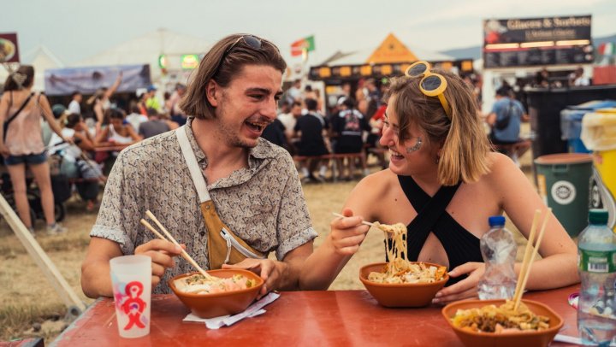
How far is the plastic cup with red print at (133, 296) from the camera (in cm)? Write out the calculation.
Edges: (130, 254), (136, 338)
True span ≈ 22.4 cm
Span in the image = √((136 - 130)² + (338 - 254)²) = 84 px
Focal length ≈ 640 px
Distance = focal length · true span / span in the image = 640 · 22.4 / 84 = 170.7 cm
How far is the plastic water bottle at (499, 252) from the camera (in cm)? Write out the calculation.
Edges: (500, 215), (496, 299)
True span ≈ 25.0 cm
Span in the image = √((500 - 496)² + (299 - 215)²) = 84 px
Distance = focal length · true span / span in the image = 640 · 25.0 / 84 = 190.5 cm
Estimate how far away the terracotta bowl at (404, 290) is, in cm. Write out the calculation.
Edges: (359, 272), (443, 288)
True span ≈ 24.8 cm
Span in the image = √((443 - 359)² + (288 - 272)²) = 86 px
Distance = focal length · true span / span in the image = 640 · 24.8 / 86 = 184.6 cm
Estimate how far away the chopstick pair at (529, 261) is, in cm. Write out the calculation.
Edges: (547, 207), (513, 305)
True span ≈ 26.2 cm
Span in the image = √((547 - 513)² + (305 - 207)²) = 104 px
Distance = focal length · true span / span in the image = 640 · 26.2 / 104 = 161.2 cm
